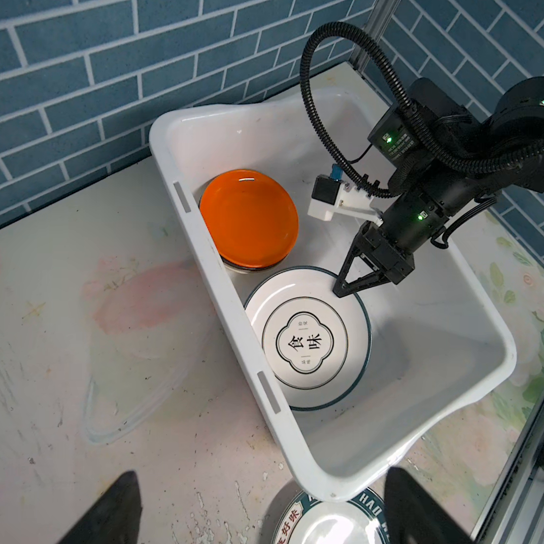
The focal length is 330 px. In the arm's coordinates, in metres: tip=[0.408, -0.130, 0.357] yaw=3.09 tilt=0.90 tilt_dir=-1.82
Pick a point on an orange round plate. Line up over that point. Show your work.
Orange round plate: pixel (249, 210)
Going straight down, the gripper lands at: (186, 459)
Gap right in the picture ≈ 0.064 m
Gap up in the picture ≈ 0.321 m
Picture right, in the arm's axes = (cos(yaw), sin(yaw)) = (cos(3.09), sin(3.09)) = (-0.999, 0.052)
Picture up, in the arm's axes = (-sin(yaw), cos(yaw)) = (-0.052, -0.999)
Move = gap right × picture right + gap up × picture up = 0.064 × (-0.999, 0.052) + 0.321 × (-0.052, -0.999) = (-0.081, -0.317) m
New position = tip + move = (0.408, -0.130) + (-0.081, -0.317) = (0.327, -0.447) m
Length of the move = √((-0.081)² + (-0.317)²) = 0.327 m
Already lined up (within 0.02 m)? 0.327 ≥ 0.02, so no
